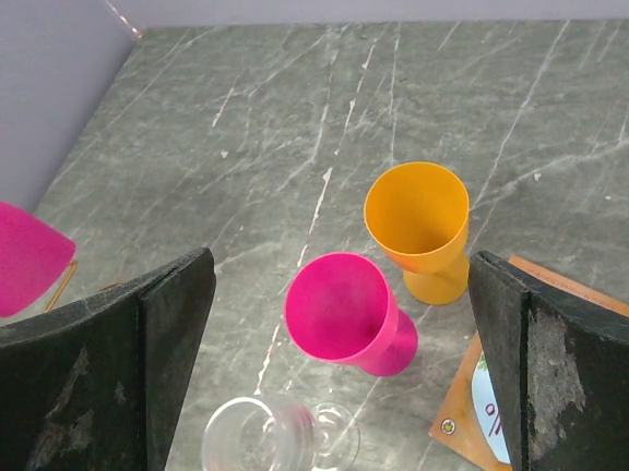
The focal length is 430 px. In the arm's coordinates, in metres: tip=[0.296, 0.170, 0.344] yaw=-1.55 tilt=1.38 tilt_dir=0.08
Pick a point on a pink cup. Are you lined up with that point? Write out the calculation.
Pink cup: at (343, 315)
Where the gripper would land if it went straight down: (447, 371)
Gap right in the image: about -0.082 m
Gap up in the image: about 0.042 m
Image right, in the arm's axes = (cos(yaw), sin(yaw)) = (cos(-1.55), sin(-1.55)) = (0.021, -1.000)
Image up, in the arm's axes = (-sin(yaw), cos(yaw)) = (1.000, 0.021)
Move = gap right * image right + gap up * image up = -0.082 * (0.021, -1.000) + 0.042 * (1.000, 0.021) = (0.040, 0.083) m
New position = tip + move = (0.296, 0.170) + (0.040, 0.083) = (0.336, 0.253) m
Distance to move = sqrt(0.040^2 + 0.083^2) = 0.092 m
Lined up (within 0.02 m)? 0.092 >= 0.02, so no
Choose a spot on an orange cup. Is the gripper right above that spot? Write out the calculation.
Orange cup: at (416, 204)
Where the gripper would land if it went straight down: (447, 371)
Gap right in the image: about -0.005 m
Gap up in the image: about 0.134 m
Image right, in the arm's axes = (cos(yaw), sin(yaw)) = (cos(-1.55), sin(-1.55)) = (0.021, -1.000)
Image up, in the arm's axes = (-sin(yaw), cos(yaw)) = (1.000, 0.021)
Move = gap right * image right + gap up * image up = -0.005 * (0.021, -1.000) + 0.134 * (1.000, 0.021) = (0.134, 0.008) m
New position = tip + move = (0.296, 0.170) + (0.134, 0.008) = (0.430, 0.178) m
Distance to move = sqrt(0.134^2 + 0.008^2) = 0.134 m
Lined up (within 0.02 m)? 0.134 >= 0.02, so no
